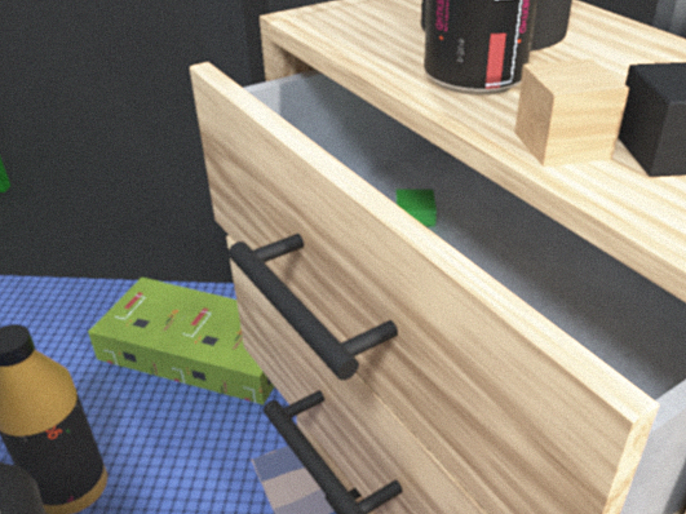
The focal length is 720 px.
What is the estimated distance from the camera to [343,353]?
11.64 inches

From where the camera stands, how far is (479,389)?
0.884 feet

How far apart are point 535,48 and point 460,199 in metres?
0.13

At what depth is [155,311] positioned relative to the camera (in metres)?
0.74

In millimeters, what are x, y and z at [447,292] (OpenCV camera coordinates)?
(39, 13, 265)

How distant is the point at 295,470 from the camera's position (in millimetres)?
624

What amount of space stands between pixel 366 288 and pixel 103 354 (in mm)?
486

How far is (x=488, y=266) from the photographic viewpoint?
43.2 cm

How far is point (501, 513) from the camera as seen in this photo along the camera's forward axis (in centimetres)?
28.8

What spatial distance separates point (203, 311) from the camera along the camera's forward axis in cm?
73.7

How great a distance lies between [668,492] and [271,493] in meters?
0.40

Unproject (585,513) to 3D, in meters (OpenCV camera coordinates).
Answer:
(0.083, 0.088, 0.238)

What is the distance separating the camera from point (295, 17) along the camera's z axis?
445 millimetres

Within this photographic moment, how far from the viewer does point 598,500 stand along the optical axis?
0.23m

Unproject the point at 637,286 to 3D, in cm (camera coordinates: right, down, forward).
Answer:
(17.5, 1.7, 41.3)

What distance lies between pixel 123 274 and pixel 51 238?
0.30 metres
